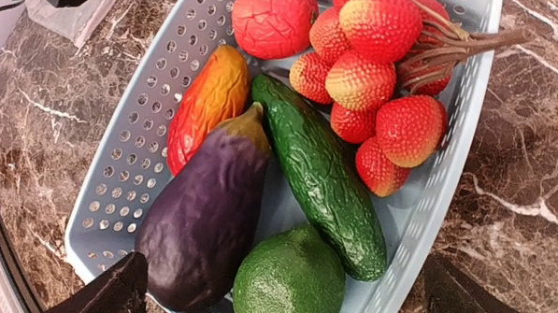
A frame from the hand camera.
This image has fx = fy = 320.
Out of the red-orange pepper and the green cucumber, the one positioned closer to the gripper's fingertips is the green cucumber.
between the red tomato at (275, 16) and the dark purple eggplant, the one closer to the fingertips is the dark purple eggplant.
